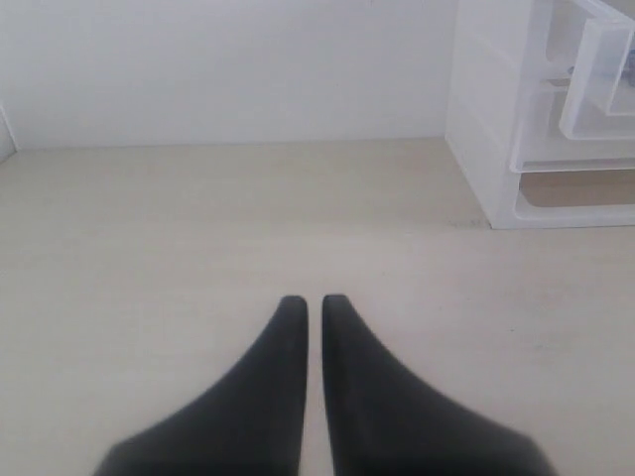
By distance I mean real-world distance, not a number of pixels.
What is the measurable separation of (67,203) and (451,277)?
0.37m

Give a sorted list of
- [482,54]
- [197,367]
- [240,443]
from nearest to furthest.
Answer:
[240,443], [197,367], [482,54]

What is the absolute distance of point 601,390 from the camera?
284 millimetres

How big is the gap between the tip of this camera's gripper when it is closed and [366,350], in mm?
36

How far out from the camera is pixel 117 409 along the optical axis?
11.28 inches

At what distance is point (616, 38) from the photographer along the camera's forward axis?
0.31 meters

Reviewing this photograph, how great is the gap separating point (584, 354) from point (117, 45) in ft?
1.74

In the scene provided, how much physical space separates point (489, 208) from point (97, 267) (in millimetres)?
339

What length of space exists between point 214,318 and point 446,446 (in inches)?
12.22

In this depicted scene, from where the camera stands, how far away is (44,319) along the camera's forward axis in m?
0.35

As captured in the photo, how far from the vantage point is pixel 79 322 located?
34.7 centimetres

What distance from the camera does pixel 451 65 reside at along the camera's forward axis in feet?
1.81

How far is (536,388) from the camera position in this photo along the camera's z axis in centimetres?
28.7

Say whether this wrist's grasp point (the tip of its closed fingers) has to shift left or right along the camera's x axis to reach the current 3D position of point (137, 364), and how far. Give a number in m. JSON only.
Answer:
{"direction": "left", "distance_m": 0.115}

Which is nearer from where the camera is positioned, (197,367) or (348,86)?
(197,367)

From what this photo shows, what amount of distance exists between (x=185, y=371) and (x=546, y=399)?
0.21m

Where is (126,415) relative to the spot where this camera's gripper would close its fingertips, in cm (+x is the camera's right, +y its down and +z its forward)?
(-11.0, 8.3, 16.4)

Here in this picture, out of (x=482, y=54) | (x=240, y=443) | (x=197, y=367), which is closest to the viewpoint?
(x=240, y=443)

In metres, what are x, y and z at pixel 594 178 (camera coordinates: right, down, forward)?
(0.275, -0.037, 0.485)

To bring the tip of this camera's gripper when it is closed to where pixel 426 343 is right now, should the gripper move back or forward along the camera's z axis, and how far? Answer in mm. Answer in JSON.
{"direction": "forward", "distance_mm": 199}

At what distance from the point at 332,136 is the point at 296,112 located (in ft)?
0.18

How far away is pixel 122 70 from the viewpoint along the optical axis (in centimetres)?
56.0

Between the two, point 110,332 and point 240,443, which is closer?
point 240,443

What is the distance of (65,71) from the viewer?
1.841 feet

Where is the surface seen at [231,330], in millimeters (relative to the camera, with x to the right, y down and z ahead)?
(-58, 79, 337)

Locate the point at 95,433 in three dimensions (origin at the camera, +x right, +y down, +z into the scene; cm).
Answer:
(-12.2, 12.1, 27.4)
